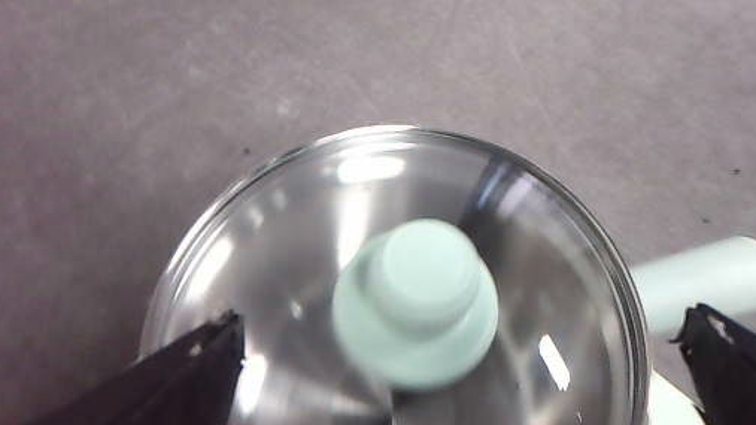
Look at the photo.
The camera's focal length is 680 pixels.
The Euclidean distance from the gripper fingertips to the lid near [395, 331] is 3 inches.
